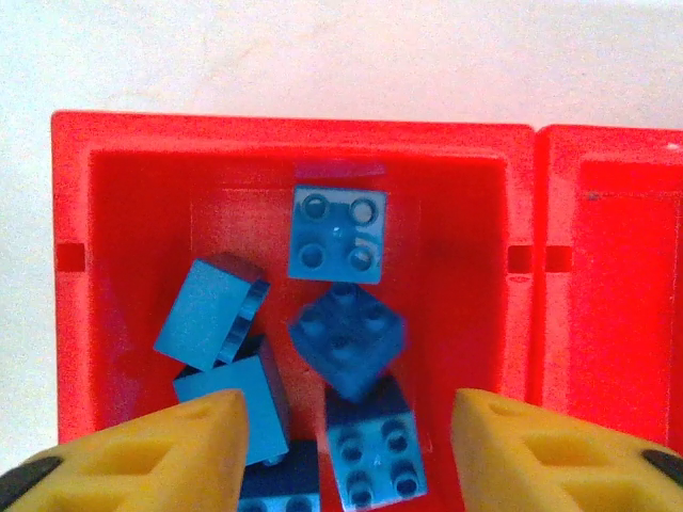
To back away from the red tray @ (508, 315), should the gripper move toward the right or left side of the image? left
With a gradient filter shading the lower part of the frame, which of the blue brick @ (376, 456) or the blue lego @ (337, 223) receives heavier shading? the blue brick
